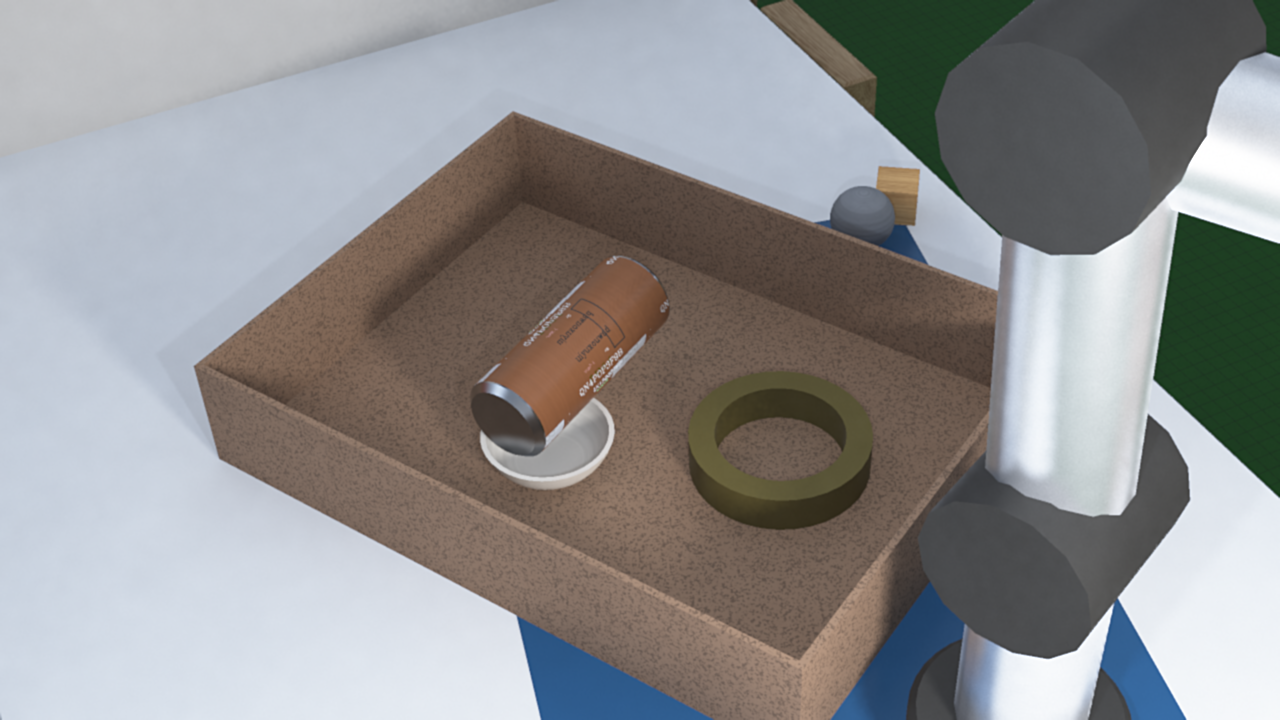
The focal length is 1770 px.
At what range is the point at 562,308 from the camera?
1027mm

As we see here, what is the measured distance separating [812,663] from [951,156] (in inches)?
12.03

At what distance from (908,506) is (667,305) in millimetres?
185

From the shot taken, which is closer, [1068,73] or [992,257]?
[1068,73]

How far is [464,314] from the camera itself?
3.756 ft

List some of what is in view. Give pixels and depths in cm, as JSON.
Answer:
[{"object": "ball", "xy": [863, 214], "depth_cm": 115.4}, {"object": "cube", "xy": [900, 191], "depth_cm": 118.4}]

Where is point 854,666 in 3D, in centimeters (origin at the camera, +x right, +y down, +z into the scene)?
(11.0, 15.7, 90.5)

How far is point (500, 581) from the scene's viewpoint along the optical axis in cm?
94.9

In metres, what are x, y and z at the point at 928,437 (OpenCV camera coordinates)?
(0.170, 0.046, 1.047)

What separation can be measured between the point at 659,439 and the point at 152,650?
31.1 cm

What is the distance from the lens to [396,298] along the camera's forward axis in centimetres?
114.6

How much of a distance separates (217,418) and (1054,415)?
53.0cm

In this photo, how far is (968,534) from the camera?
0.739 metres

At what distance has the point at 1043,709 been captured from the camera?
0.805 metres

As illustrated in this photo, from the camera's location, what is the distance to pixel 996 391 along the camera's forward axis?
0.712 metres

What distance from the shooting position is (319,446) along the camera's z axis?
38.49 inches

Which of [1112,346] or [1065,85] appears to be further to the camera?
[1112,346]

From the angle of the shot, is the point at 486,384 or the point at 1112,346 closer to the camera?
the point at 1112,346
